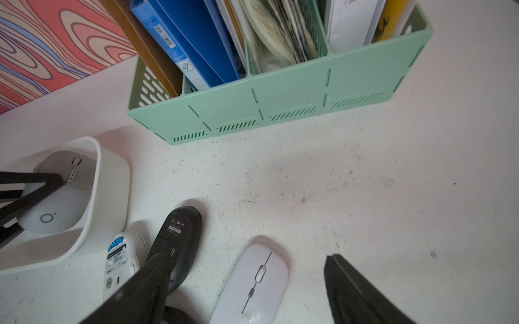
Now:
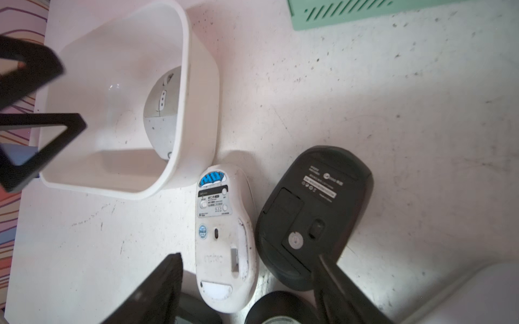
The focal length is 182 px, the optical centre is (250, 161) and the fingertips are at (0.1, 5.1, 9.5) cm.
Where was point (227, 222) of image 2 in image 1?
[125, 268]
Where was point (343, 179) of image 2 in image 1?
[184, 222]
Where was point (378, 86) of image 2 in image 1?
[209, 171]
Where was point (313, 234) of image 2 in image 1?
[170, 257]
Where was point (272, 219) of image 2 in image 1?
[151, 256]
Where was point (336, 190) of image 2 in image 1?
[181, 229]
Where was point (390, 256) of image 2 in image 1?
[220, 261]
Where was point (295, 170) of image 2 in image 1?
[165, 224]
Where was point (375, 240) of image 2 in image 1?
[213, 254]
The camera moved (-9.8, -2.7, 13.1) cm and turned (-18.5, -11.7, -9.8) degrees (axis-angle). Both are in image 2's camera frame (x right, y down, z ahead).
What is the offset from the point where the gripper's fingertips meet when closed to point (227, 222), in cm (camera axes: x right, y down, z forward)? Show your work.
Match in image 1: (125, 268)
Lens distortion: small
Without the rotation = (125, 268) rotated by (18.5, 11.7, 9.8) degrees = (174, 178)
Parallax in x = 174 - 227 = -53 px
Pixels from centre = 174 - 250 = -76 px
Depth = (focal length * move right - pixels from centre * move ahead) / parallax = (182 * (-9.8) - (-76) * 13.1) / (-53) = (-1783.6 - (-995.6)) / (-53) = -788 / (-53) = 14.9 cm
Right of the camera ~ -1.9 cm
Down from the camera ~ 4.6 cm
From the fingertips = (right, down, depth) - fingertips = (-1.9, 4.6, 14.9) - (0.1, 5.1, 9.5) = (-2.0, -0.5, 5.4) cm
Would closing now pinch that exact spot? no
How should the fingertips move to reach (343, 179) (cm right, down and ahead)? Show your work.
Match in image 1: (184, 222)
Lens distortion: small
Without the rotation = (184, 222) rotated by (18.5, 11.7, 9.8) degrees = (222, 152)
Parallax in x = 222 - 343 = -121 px
Pixels from centre = 222 - 250 = -28 px
Depth = (focal length * move right - pixels from centre * move ahead) / parallax = (182 * (-9.8) - (-28) * 13.1) / (-121) = (-1783.6 - (-366.8)) / (-121) = -1416.8 / (-121) = 11.7 cm
Right of the camera = (x - centre x) * depth / focal length = (343 - 250) * 11.7 / 182 = 6.0 cm
Down from the camera = (y - centre y) * depth / focal length = (179 - 161) * 11.7 / 182 = 1.2 cm
From the fingertips = (right, down, depth) - fingertips = (6.0, 1.2, 11.7) - (0.1, 5.1, 9.5) = (5.9, -3.9, 2.2) cm
Would closing now pinch that exact spot? no
